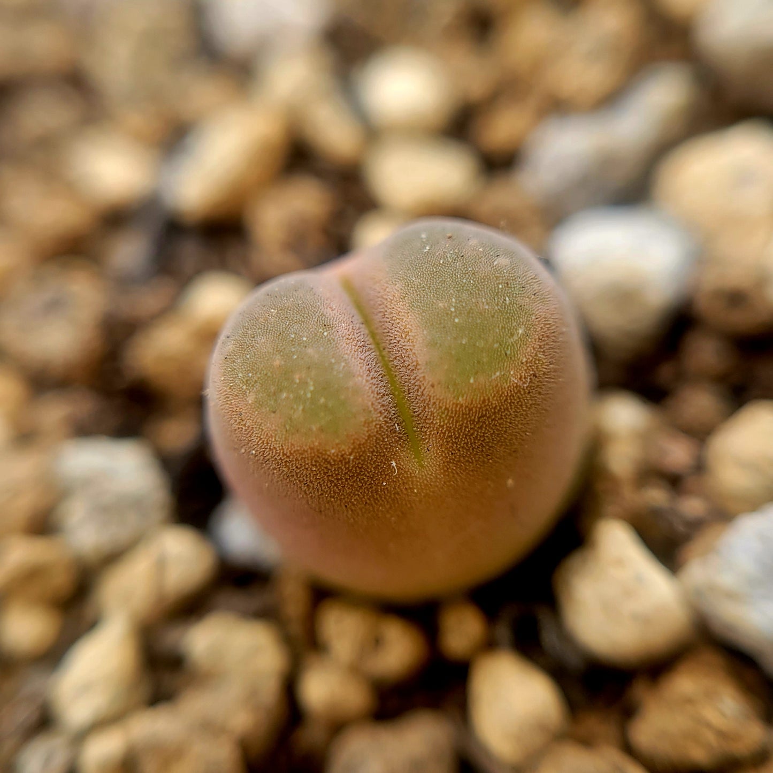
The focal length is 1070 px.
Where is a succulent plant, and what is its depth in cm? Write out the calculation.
Location: (406, 411)
Edges: (242, 497), (573, 318)
Size in the image = √((573 - 242)² + (497 - 318)²) = 376 px
Real size ≈ 1.1 cm
Depth = focal length × real size / size in the image = 1070 × 1.1 / 376 = 3.1 cm
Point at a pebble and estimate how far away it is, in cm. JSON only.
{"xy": [608, 142], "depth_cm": 4.4}
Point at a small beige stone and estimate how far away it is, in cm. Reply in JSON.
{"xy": [621, 599], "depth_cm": 3.3}
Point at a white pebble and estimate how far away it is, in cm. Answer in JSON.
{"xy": [624, 273], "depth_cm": 3.9}
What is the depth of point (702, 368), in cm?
3.9
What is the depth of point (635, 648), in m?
0.033
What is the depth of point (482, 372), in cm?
3.0
